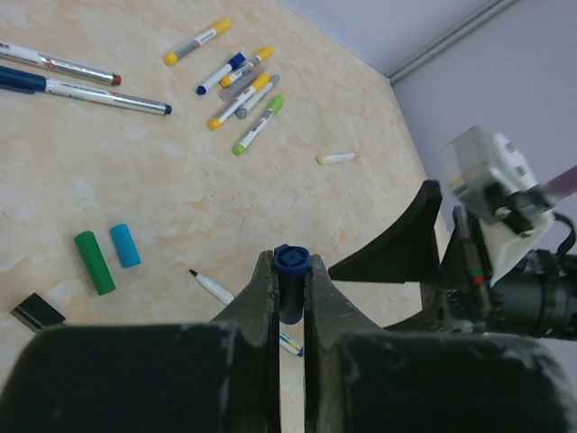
Which of these two is further from the camera: pixel (48, 130), pixel (181, 122)?
A) pixel (181, 122)
B) pixel (48, 130)
A) pixel (181, 122)
Which of these two is further from the camera: pixel (61, 277), pixel (377, 391)?
A) pixel (61, 277)
B) pixel (377, 391)
A) pixel (61, 277)
Which of these two is further from the camera: pixel (276, 118), pixel (32, 272)?
A) pixel (276, 118)
B) pixel (32, 272)
A) pixel (276, 118)
Checking: how far is pixel (365, 347) from my camera right now?
A) 0.7in
B) 1.3in
C) 0.4in
D) 2.3in
B) 1.3in
How far are pixel (61, 277) and pixel (276, 118) from each other?
A) 100.1in
B) 50.0in
C) 12.5in
D) 25.0in
C) 12.5in
